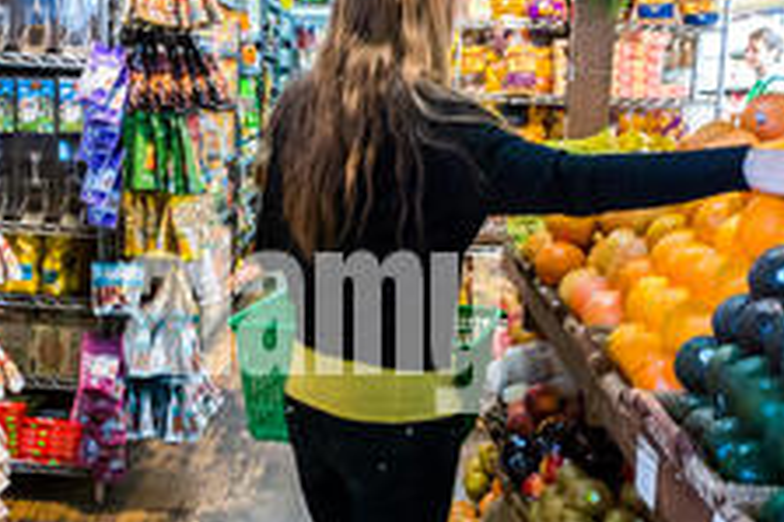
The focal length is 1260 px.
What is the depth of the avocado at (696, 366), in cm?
191.2
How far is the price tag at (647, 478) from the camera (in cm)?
182.7
